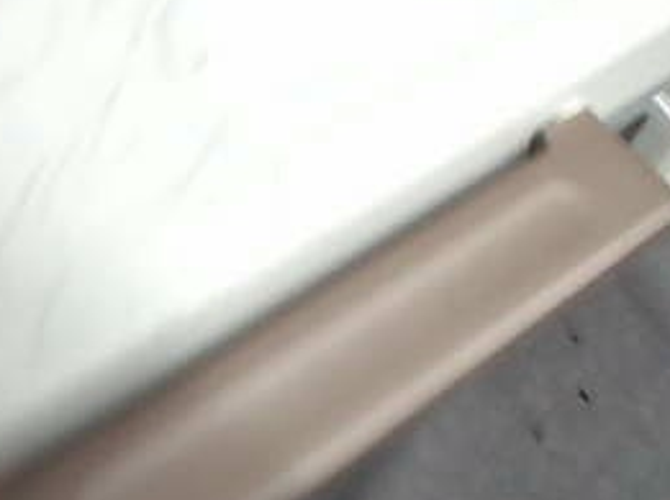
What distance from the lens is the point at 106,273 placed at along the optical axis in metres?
0.162

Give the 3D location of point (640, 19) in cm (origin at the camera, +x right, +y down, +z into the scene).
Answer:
(5.4, -4.1, 20.8)

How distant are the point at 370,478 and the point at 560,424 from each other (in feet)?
0.239

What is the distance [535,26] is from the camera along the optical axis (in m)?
0.202

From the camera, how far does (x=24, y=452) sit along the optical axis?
0.157 meters

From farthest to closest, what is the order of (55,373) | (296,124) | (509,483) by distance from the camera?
(509,483) > (296,124) > (55,373)

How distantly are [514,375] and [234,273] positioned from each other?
0.253 meters

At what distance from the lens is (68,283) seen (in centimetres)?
16.0

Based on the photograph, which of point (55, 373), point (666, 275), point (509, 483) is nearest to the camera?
point (55, 373)

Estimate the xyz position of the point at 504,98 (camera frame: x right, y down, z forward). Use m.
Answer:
(0.028, -0.025, 0.192)

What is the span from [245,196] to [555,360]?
0.851 feet

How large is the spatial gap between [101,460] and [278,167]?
50 millimetres

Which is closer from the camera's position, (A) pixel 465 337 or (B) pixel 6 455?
(B) pixel 6 455

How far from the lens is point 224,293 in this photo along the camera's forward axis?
0.166m

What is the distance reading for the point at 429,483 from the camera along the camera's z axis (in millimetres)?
377

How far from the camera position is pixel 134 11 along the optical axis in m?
0.185

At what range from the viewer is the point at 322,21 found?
192mm

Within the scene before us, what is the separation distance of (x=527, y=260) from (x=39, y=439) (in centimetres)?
8.2

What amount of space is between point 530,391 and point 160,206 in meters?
0.257

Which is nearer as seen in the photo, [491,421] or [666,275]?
[491,421]

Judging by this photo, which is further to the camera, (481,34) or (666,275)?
(666,275)

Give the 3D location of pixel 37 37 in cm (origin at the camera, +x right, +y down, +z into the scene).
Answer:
(-4.3, -3.1, 17.9)

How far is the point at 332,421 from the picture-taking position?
170 millimetres
